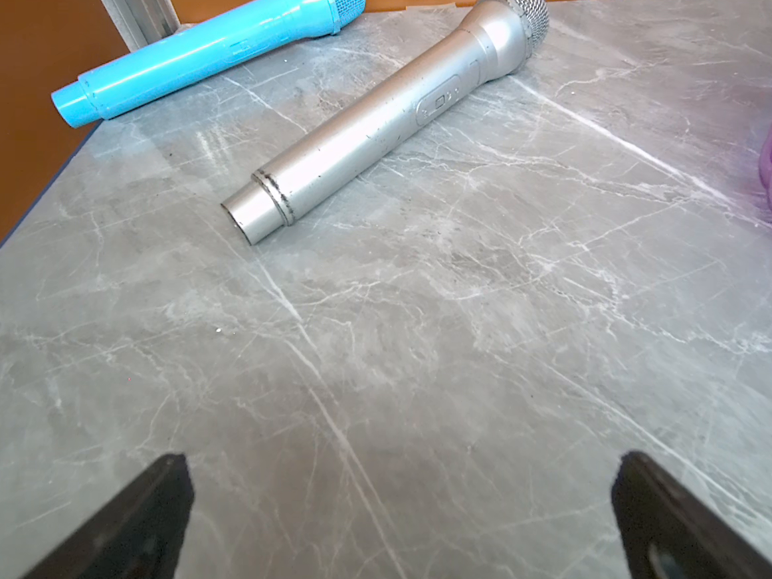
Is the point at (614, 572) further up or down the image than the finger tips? down
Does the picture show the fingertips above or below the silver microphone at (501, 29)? below
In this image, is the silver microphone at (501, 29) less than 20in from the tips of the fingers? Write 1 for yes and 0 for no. 1
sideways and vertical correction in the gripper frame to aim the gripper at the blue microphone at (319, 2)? left: 2.6in / up: 3.0in
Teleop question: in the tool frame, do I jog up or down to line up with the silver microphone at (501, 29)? up
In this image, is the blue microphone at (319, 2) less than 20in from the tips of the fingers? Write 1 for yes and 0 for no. 1
